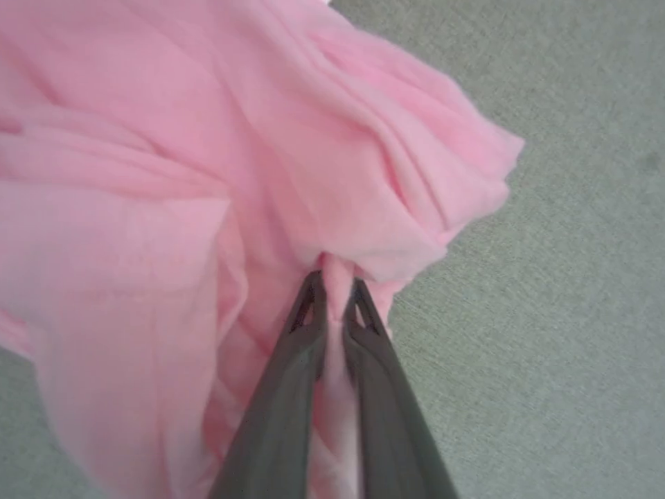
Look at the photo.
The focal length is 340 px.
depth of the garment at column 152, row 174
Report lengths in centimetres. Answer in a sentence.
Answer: The z-distance from the camera to the garment at column 152, row 174 is 10.4 centimetres.
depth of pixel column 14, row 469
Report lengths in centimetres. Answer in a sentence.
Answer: The z-distance from the camera to pixel column 14, row 469 is 11.1 centimetres.
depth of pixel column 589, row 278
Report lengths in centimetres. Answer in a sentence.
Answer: The z-distance from the camera to pixel column 589, row 278 is 15.9 centimetres.
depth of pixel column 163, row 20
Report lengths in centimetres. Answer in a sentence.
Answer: The z-distance from the camera to pixel column 163, row 20 is 10.2 centimetres.
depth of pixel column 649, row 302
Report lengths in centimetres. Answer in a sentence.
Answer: The z-distance from the camera to pixel column 649, row 302 is 17.1 centimetres.
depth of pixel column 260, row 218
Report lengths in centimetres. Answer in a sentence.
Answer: The z-distance from the camera to pixel column 260, row 218 is 11.2 centimetres.
